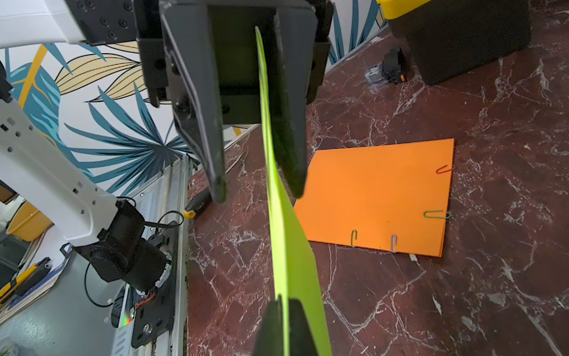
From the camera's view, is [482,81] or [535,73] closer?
[535,73]

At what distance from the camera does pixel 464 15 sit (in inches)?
15.42

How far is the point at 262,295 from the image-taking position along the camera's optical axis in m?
0.437

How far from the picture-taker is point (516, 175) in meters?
0.345

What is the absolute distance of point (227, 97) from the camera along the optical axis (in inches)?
6.91

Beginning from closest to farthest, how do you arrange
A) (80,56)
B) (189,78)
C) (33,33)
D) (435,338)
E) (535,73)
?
1. (189,78)
2. (33,33)
3. (435,338)
4. (535,73)
5. (80,56)

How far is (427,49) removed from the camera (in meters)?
0.431

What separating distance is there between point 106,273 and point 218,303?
0.554ft

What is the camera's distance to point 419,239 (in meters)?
0.360

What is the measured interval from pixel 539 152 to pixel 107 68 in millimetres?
728

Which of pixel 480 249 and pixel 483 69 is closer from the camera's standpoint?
pixel 480 249

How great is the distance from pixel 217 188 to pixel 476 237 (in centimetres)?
31.0

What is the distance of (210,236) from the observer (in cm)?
56.7

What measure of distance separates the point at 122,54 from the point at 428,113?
58.9 cm

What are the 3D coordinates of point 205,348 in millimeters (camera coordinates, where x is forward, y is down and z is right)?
(440, 198, -101)

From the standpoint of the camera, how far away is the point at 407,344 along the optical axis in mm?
318

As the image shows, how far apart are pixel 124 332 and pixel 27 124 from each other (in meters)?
0.329

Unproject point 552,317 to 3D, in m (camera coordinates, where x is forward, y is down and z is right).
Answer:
(0.273, 0.100, 0.211)

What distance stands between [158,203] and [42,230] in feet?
1.708

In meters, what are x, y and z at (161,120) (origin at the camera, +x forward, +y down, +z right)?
(0.744, -0.128, -0.290)

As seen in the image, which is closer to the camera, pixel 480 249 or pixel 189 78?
pixel 189 78

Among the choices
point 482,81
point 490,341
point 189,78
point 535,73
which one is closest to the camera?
point 189,78

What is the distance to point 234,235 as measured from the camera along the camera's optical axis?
53.5 cm
